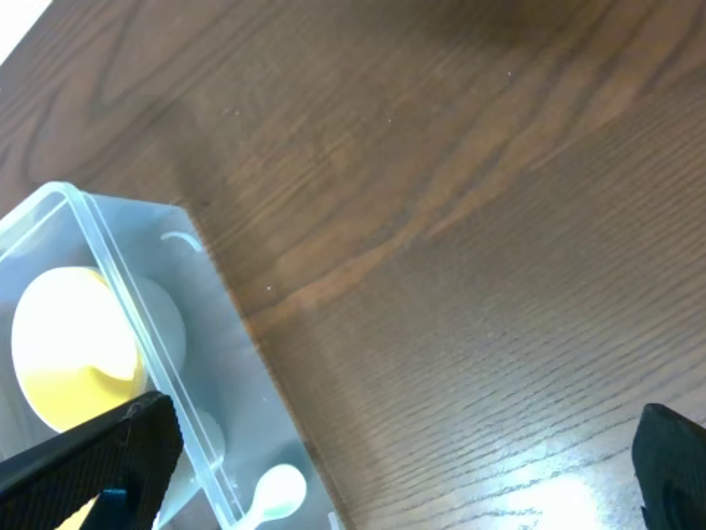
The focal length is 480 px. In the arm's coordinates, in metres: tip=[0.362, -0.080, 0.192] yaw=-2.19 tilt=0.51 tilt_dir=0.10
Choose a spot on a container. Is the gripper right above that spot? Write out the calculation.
Container: at (91, 227)
Going straight down, the gripper lands at: (518, 305)
Offset right in the picture ≈ -0.236 m
Offset up in the picture ≈ 0.044 m
Picture right, in the arm's axes = (cos(yaw), sin(yaw)) = (cos(-2.19), sin(-2.19)) = (-0.580, -0.814)
Picture up, in the arm's axes = (-sin(yaw), cos(yaw)) = (0.814, -0.580)
Move = offset right × picture right + offset up × picture up = -0.236 × (-0.580, -0.814) + 0.044 × (0.814, -0.580) = (0.173, 0.167) m
Goal = tip + move = (0.362, -0.080) + (0.173, 0.167) = (0.535, 0.087) m
Distance to move = √(0.173² + 0.167²) = 0.240 m
Lined up (within 0.02 m)? 0.240 ≥ 0.02, so no
